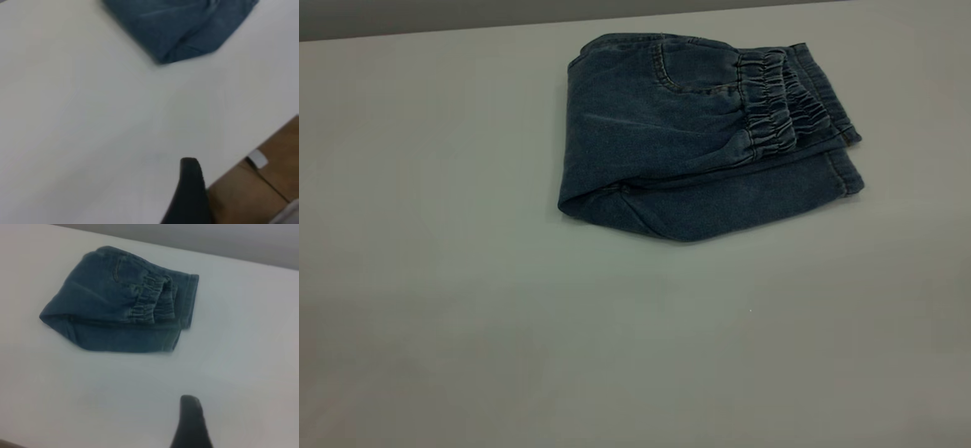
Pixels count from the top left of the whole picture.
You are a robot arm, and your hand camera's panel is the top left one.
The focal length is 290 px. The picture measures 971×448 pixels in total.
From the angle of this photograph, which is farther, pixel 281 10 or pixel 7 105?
pixel 281 10

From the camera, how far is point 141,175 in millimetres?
452

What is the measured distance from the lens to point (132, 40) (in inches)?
22.99

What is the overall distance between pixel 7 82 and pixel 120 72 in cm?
20.8

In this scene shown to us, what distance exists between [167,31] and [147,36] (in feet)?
0.13

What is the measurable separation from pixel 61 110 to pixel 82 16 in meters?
0.23

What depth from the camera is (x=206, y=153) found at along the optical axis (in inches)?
18.55

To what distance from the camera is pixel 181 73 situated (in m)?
0.55

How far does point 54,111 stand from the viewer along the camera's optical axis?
505 millimetres

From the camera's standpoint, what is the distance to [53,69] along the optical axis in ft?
1.80

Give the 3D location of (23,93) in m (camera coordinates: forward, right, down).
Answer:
(0.521, -0.234, -0.039)

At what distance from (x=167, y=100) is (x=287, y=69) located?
0.794ft

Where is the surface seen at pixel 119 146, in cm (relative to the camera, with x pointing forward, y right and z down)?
(47.4, -5.5, 5.2)

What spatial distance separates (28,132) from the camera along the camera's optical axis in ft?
1.59

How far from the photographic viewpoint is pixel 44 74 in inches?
21.29

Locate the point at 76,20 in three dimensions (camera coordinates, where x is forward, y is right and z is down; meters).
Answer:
(0.608, -0.161, -0.201)

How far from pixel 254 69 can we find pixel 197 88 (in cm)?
12.1

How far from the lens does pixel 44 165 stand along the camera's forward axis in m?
0.46

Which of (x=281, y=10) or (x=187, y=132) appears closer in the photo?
(x=187, y=132)

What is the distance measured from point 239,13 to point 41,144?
18.23 inches
